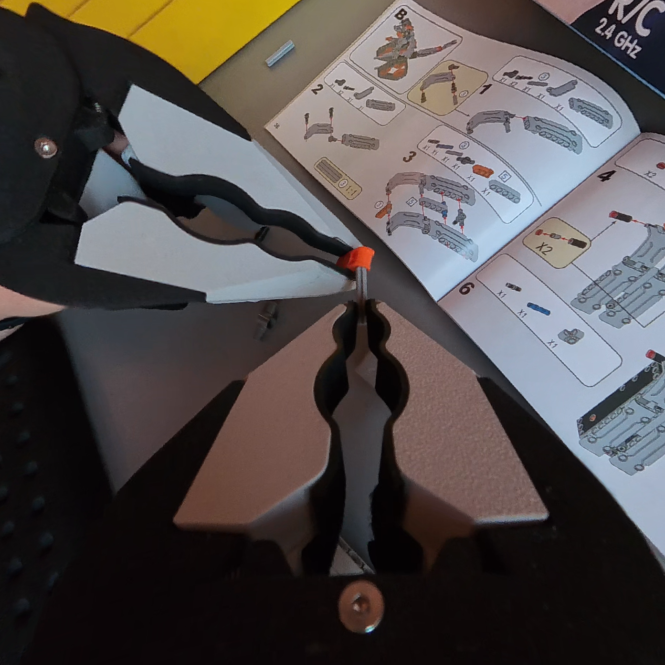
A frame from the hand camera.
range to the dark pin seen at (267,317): 21.8cm.
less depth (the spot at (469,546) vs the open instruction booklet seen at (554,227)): The spot at (469,546).
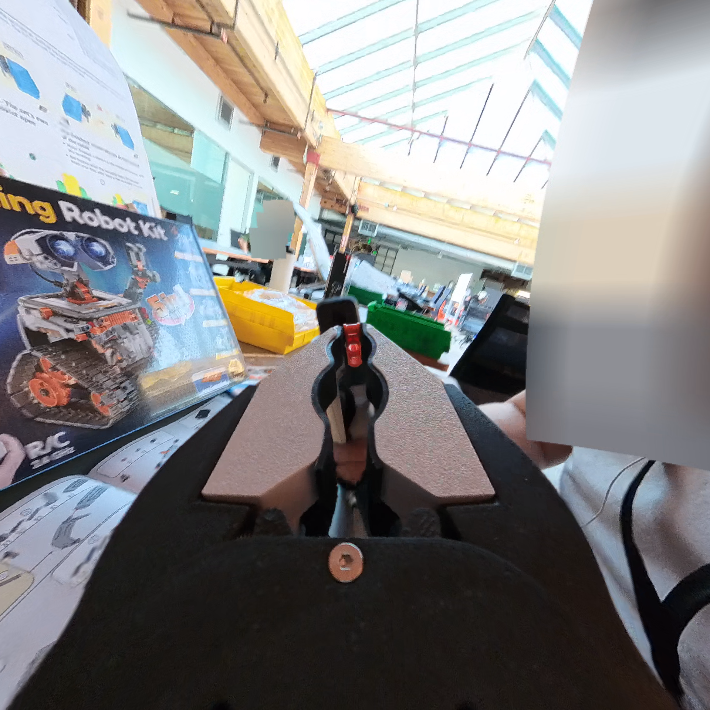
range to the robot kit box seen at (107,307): 27.1cm.
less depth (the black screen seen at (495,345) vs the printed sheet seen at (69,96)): The printed sheet.
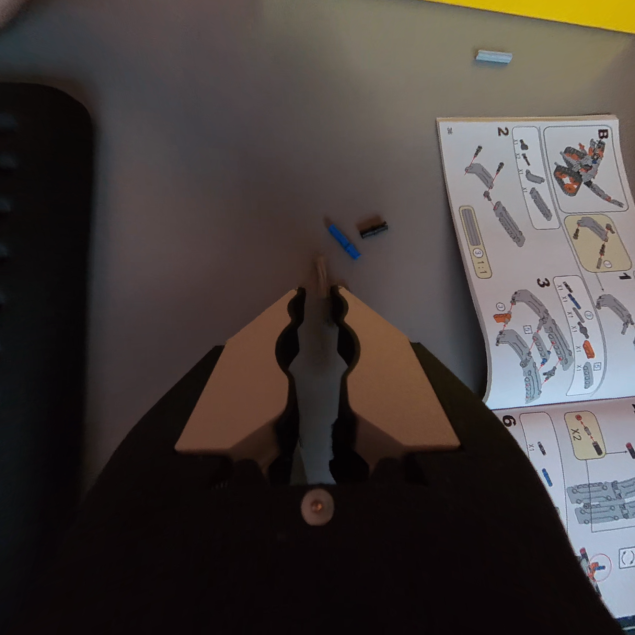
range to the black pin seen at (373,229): 15.7cm.
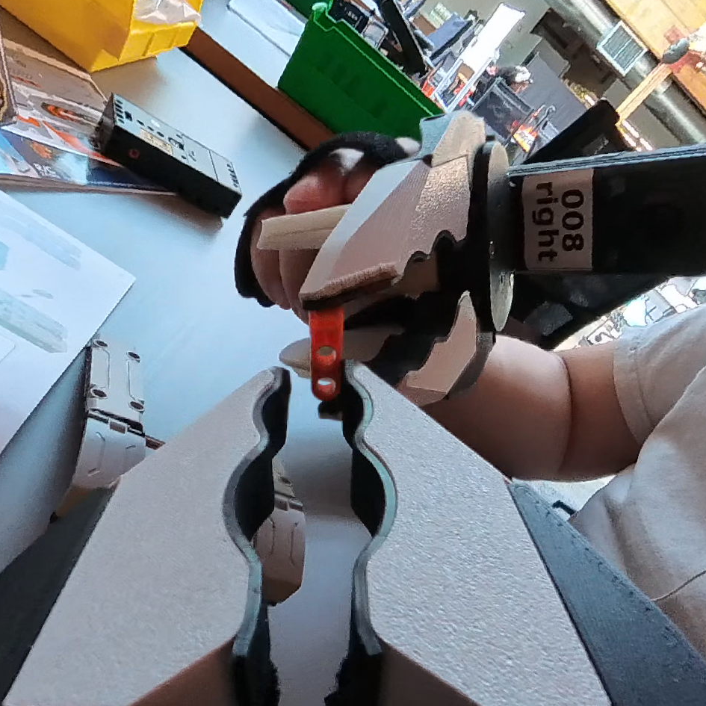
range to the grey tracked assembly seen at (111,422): 23.2cm.
